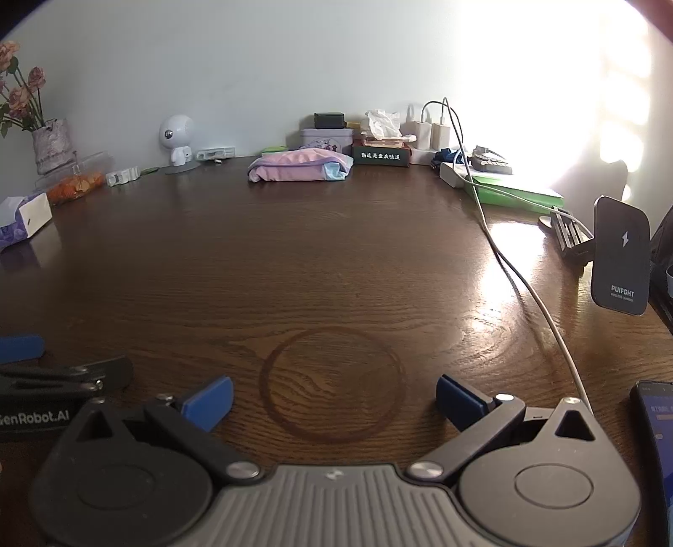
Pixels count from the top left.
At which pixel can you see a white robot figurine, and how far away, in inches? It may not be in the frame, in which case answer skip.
column 177, row 141, 21 inches

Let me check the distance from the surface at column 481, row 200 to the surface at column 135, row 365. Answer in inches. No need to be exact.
17

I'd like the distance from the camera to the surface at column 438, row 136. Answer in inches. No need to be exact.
21

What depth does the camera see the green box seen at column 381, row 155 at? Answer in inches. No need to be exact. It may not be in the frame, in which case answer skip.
21

